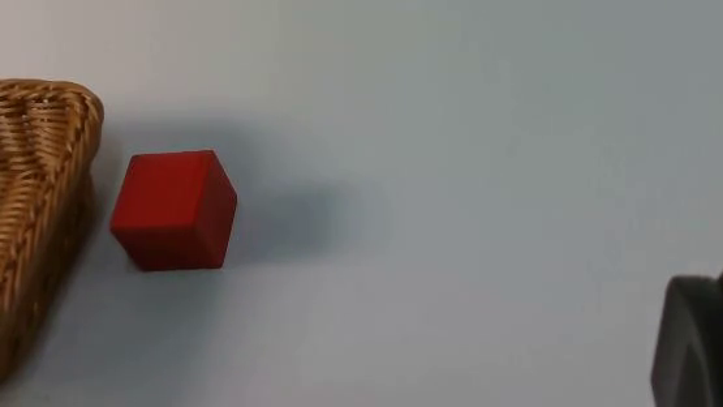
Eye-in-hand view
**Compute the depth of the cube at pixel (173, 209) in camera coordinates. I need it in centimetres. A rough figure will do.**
43 centimetres

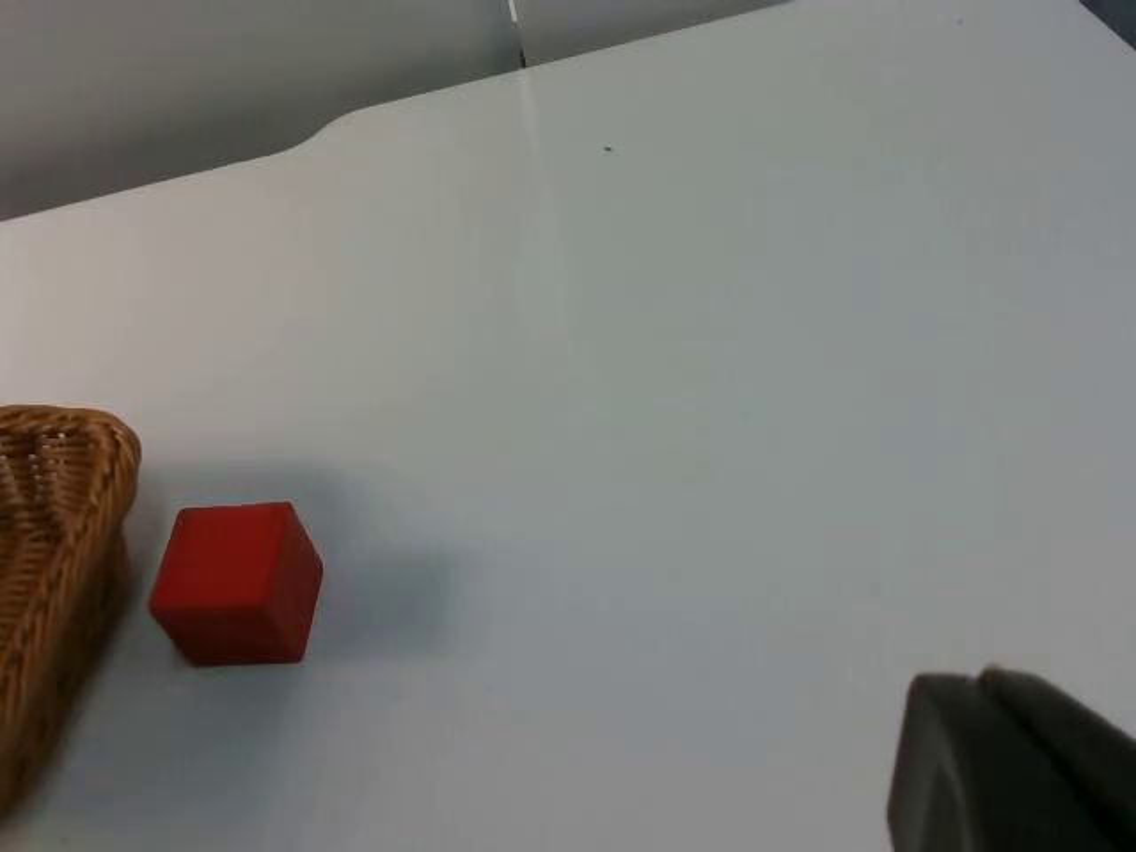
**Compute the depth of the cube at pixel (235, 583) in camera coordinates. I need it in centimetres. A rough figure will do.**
43 centimetres

